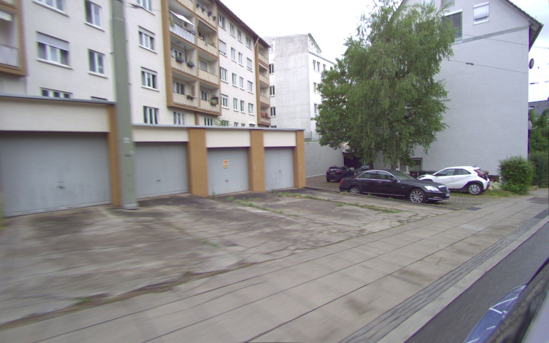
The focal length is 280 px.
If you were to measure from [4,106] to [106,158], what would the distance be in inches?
101

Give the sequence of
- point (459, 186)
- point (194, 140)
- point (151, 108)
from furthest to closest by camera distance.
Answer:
point (151, 108) > point (459, 186) > point (194, 140)

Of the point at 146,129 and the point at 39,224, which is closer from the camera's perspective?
the point at 39,224

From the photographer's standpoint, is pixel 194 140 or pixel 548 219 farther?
pixel 194 140

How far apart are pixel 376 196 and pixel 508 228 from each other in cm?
584

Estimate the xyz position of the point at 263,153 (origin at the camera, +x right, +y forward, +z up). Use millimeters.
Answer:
(-351, 14327, 724)

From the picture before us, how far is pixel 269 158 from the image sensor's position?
15.1 metres

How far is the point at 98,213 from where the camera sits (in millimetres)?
7107

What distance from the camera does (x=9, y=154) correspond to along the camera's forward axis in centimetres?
725

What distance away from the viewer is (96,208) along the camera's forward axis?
25.4 ft

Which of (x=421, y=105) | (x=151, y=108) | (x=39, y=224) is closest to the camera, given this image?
(x=39, y=224)

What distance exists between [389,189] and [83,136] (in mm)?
11844

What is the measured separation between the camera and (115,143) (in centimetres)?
845

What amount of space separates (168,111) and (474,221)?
69.5ft

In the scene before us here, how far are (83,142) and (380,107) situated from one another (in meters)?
15.6

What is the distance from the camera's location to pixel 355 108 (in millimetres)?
18769

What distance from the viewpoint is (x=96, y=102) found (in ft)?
27.1

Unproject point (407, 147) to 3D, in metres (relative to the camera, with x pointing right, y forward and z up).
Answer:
(10.40, 21.54, 1.52)

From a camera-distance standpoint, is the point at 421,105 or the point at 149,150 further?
the point at 421,105

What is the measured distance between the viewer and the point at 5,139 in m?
7.22

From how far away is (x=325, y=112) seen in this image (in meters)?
22.5

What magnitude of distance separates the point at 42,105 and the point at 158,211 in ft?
13.2

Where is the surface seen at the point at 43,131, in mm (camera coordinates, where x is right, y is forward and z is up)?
(-6195, 7715, 959)
